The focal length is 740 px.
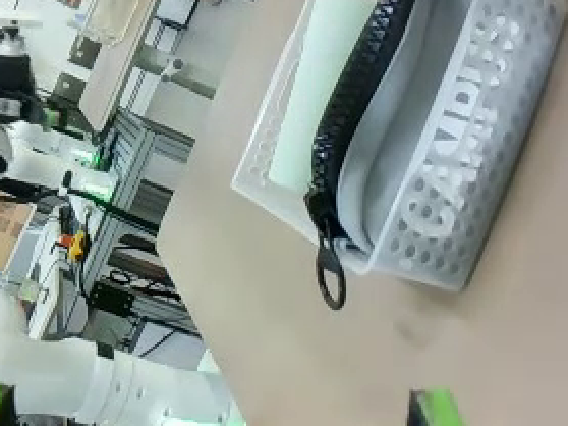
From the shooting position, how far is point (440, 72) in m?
0.432

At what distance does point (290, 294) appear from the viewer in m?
0.645

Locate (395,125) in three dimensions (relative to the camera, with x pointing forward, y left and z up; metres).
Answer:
(0.440, -0.068, 0.052)

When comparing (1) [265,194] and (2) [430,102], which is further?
(1) [265,194]

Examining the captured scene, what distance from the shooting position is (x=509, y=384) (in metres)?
0.374

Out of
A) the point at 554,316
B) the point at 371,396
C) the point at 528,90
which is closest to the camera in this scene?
the point at 554,316

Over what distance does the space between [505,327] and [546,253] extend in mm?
46

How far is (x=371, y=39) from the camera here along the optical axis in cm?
43.7

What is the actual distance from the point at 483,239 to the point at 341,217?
0.089 meters

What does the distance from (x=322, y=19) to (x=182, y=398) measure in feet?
1.822

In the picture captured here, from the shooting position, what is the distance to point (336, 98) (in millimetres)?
439

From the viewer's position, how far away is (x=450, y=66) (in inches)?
15.68

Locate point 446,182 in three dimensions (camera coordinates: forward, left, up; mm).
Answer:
(416, -94, 17)

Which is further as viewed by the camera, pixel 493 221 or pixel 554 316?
pixel 493 221

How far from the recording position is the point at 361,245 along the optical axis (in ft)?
1.395

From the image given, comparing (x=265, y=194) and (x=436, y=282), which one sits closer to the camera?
(x=436, y=282)

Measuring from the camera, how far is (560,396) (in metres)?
0.340

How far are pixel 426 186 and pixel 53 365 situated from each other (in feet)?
2.163

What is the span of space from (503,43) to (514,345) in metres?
0.169

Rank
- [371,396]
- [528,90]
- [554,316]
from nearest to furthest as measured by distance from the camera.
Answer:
[554,316] < [528,90] < [371,396]

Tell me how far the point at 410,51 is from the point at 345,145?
70 millimetres

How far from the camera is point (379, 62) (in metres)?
0.429

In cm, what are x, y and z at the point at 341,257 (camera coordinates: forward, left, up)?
(42.8, -3.4, -2.6)
